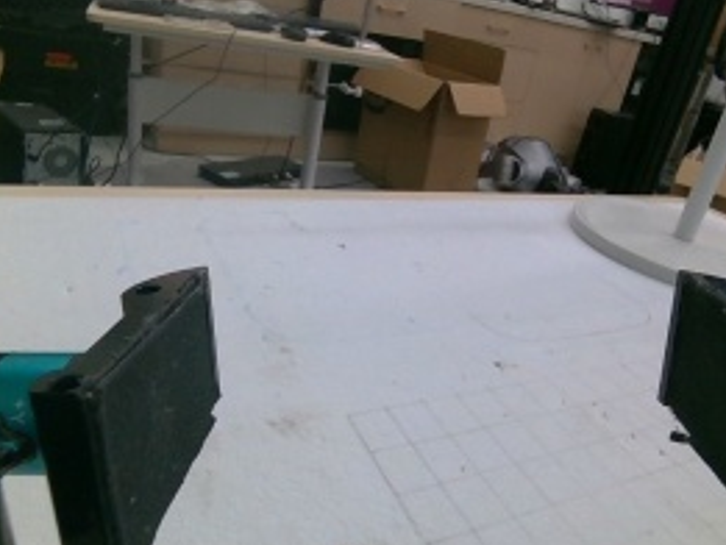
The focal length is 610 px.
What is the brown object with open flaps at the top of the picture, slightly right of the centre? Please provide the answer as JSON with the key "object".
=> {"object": "cardboard box"}
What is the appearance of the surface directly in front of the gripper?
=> A white tabletop with faint grid lines
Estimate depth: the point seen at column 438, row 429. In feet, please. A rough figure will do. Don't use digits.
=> one foot
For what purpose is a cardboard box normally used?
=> A cardboard box is normally used for storing or transporting items.
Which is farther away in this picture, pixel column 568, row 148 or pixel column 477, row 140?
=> pixel column 568, row 148
